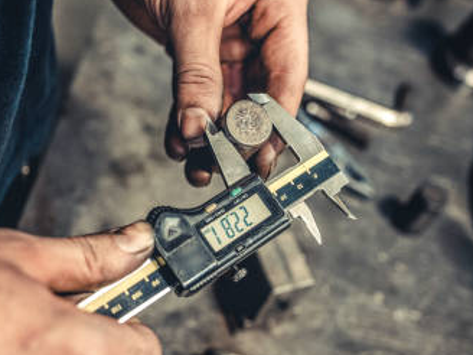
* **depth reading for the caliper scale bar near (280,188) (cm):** 25.9
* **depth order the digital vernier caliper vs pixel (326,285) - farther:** pixel (326,285)
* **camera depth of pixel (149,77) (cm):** 41.2
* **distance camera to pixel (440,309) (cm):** 36.4
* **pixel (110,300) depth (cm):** 23.6
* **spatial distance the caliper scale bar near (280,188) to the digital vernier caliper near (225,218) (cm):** 2.9
